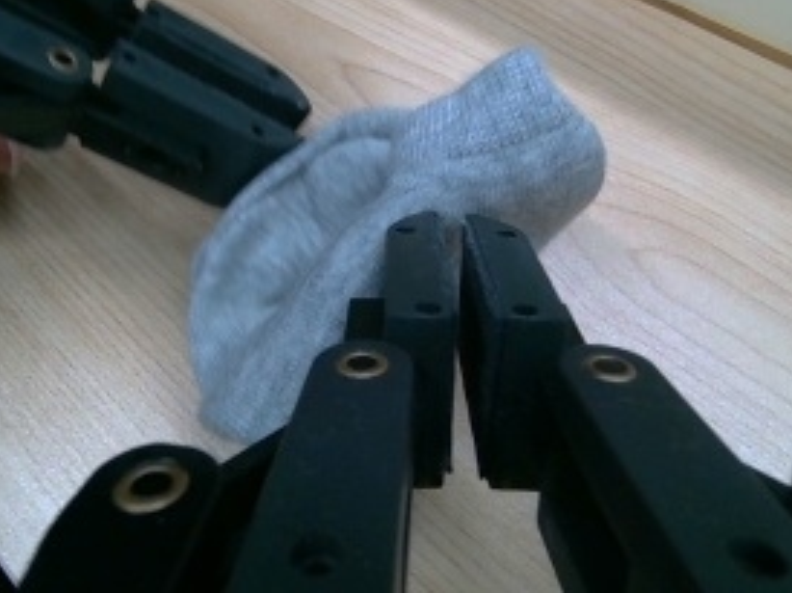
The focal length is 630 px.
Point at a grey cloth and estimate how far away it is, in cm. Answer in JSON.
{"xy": [495, 151], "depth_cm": 9.1}
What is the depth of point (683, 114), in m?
0.170
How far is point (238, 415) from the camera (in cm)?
10.3
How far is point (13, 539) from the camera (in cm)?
12.3
